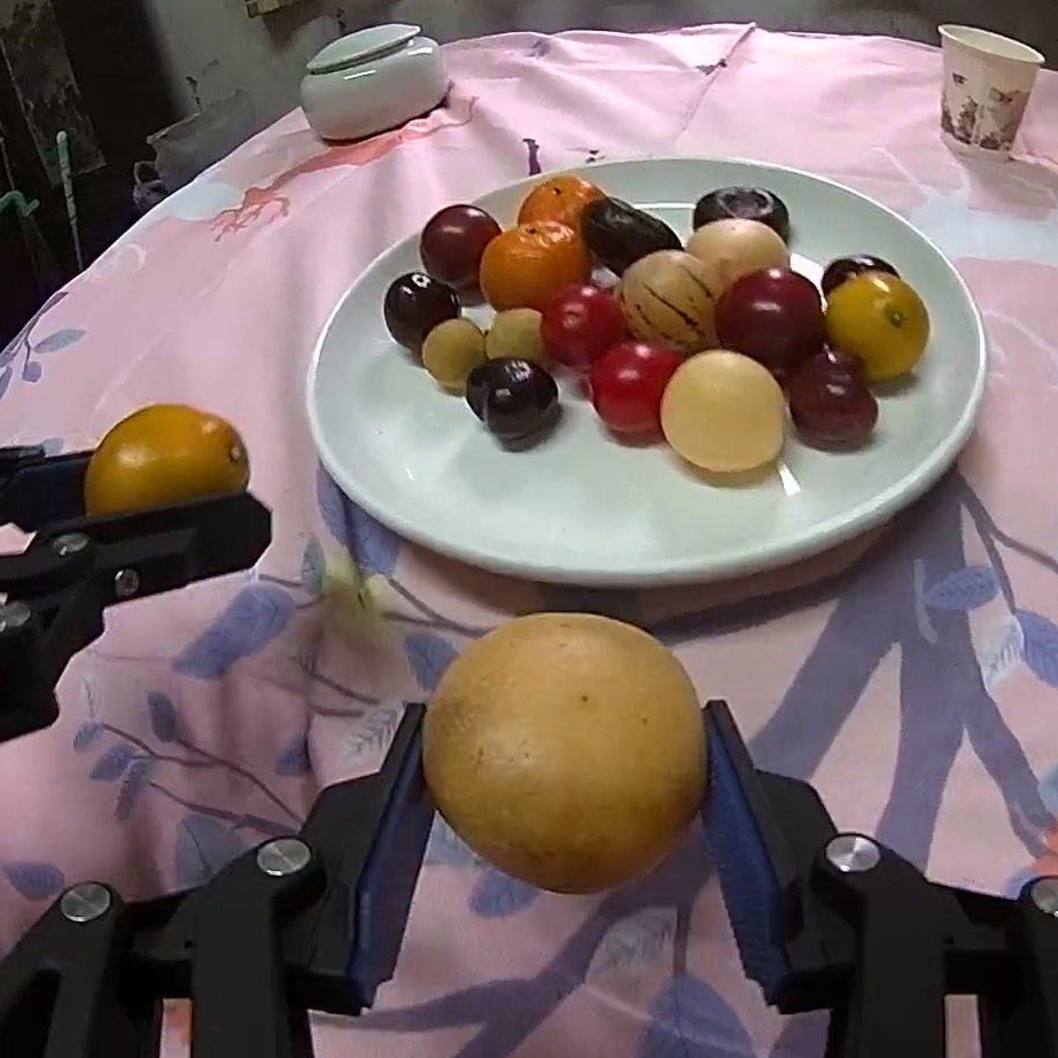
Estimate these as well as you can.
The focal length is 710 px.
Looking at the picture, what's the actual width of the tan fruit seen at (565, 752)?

4.3 cm, roughly.

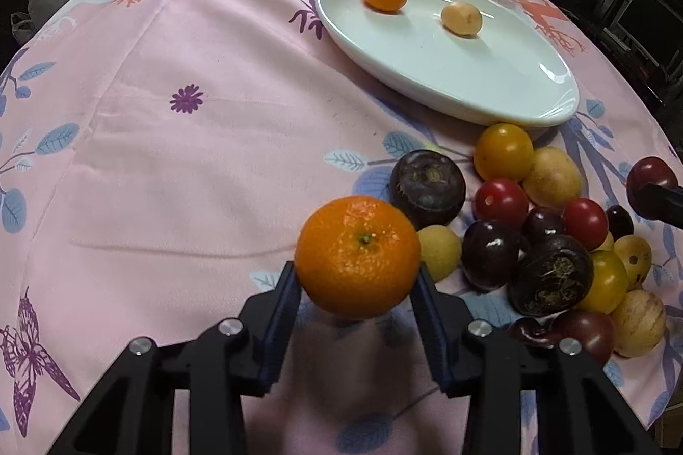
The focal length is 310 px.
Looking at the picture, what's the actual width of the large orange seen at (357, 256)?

4.3 cm, roughly.

